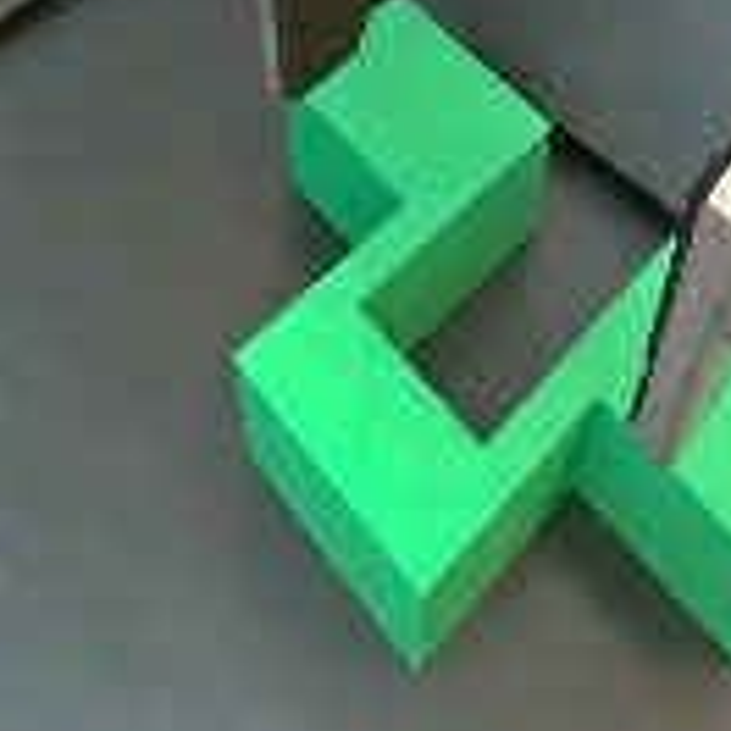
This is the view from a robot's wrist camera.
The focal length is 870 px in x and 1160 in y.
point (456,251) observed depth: 0.228 metres
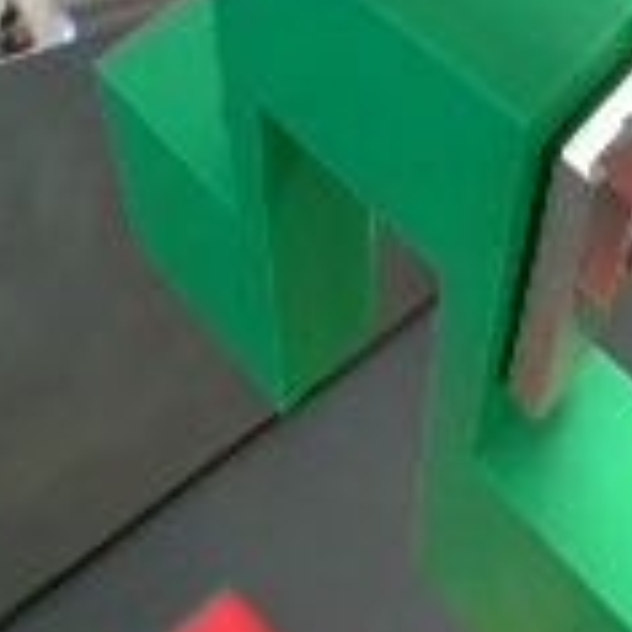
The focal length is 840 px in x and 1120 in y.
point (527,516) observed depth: 0.140 metres
